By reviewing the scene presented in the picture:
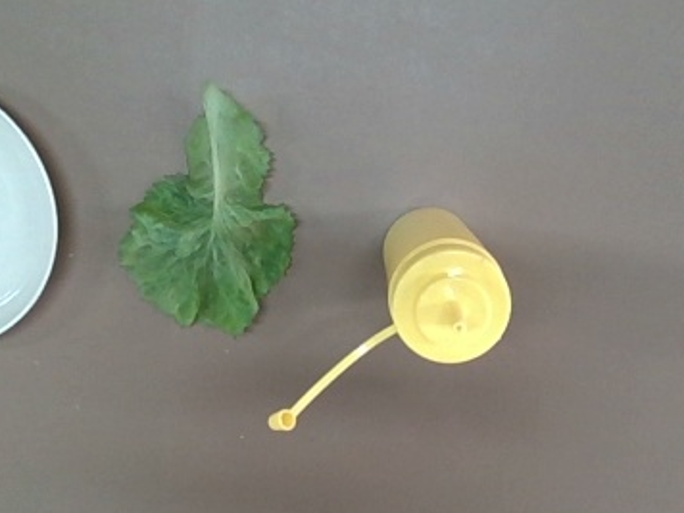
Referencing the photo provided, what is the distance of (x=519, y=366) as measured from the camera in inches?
21.93

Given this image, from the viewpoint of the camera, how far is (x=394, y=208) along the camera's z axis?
1.769 ft

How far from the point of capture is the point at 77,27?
0.52 m

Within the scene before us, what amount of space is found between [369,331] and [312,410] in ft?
0.25

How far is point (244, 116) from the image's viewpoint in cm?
51.4

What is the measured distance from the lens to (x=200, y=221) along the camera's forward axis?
527 mm

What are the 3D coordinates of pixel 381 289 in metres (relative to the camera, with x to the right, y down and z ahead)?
(0.029, 0.025, 0.550)

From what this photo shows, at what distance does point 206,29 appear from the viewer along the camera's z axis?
1.710 feet

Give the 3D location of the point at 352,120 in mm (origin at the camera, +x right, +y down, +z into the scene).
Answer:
(7, -94, 529)

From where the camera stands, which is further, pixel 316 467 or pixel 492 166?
pixel 316 467

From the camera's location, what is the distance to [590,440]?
0.57 m

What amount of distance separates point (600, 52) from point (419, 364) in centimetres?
25.1

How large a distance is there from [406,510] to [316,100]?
0.32 m

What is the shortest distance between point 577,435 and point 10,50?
501 mm

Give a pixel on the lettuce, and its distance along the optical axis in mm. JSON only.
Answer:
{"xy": [212, 233], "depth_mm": 526}

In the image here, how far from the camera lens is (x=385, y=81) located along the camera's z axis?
1.719ft

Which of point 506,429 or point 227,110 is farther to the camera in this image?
point 506,429
